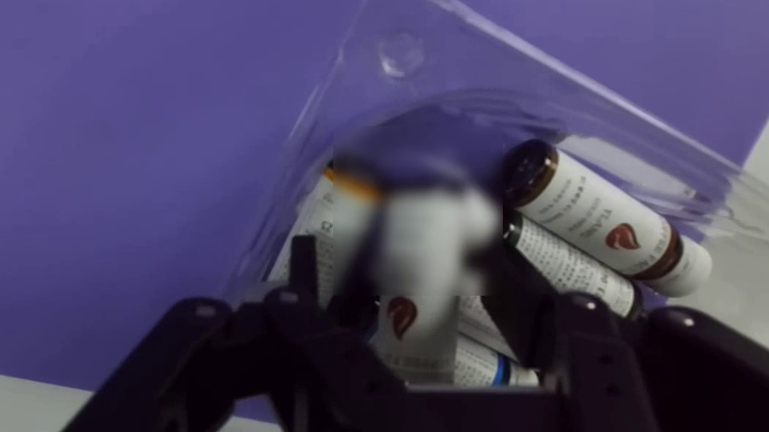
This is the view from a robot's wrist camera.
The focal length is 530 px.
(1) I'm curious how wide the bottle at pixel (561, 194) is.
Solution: approx. 2.3 cm
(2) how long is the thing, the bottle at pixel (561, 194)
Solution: approx. 8.3 cm
